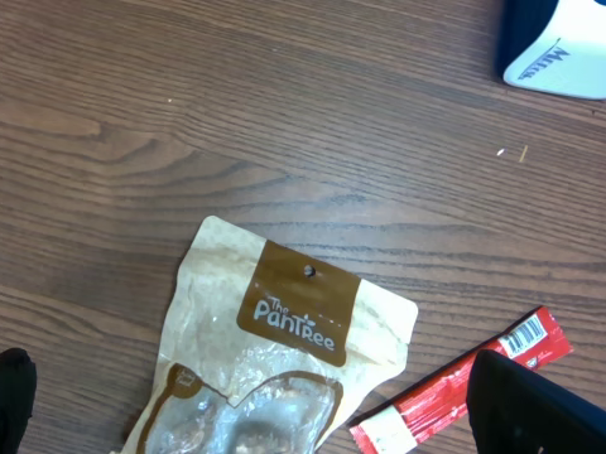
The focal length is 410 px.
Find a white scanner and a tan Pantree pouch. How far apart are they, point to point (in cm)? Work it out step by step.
White scanner: pixel (575, 42), depth ~ 24.3 cm
Tan Pantree pouch: pixel (285, 338), depth ~ 24.5 cm
Gap across the image ~ 24.8 cm
Depth gap = 24.5 - 24.3 = 0.2 cm
Distance = sqrt(gap across the image**2 + depth gap**2) = sqrt(24.8**2 + 0.2**2) = 24.8 cm
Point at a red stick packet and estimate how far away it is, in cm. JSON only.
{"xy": [423, 410], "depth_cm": 26.6}
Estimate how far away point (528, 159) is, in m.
0.291
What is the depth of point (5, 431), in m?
0.083
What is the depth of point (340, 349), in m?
0.252
